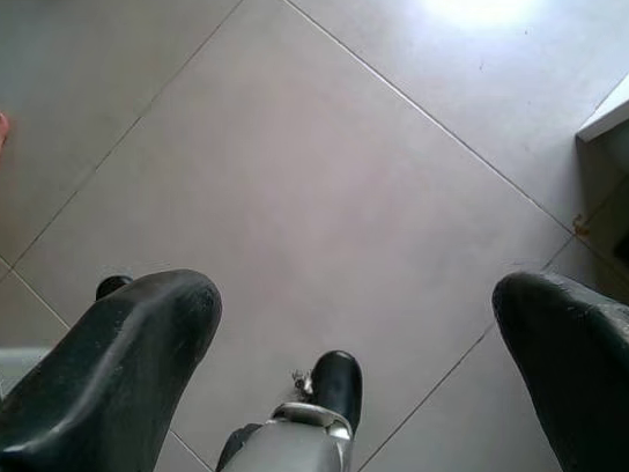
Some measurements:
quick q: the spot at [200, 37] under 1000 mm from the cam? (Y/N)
Y

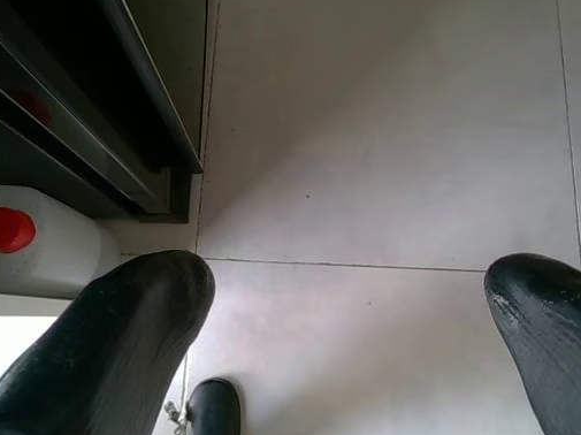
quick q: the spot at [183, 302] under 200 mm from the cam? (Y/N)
Y

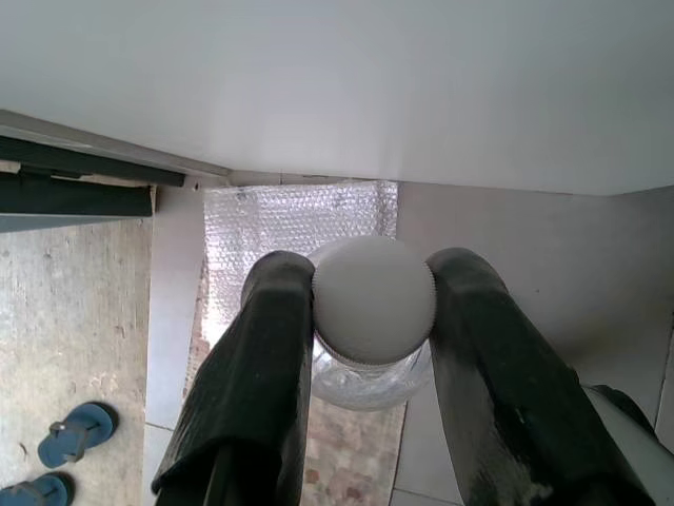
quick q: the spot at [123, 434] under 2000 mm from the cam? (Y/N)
Y

